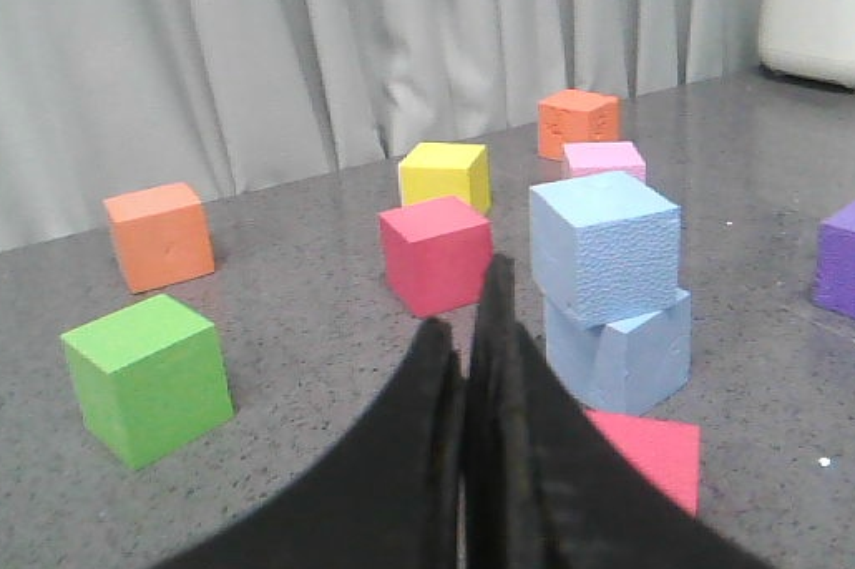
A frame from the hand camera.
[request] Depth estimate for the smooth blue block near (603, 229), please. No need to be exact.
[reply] Approx. 41 centimeters.
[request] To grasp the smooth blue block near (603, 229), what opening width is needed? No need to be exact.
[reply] Approx. 8 centimeters.
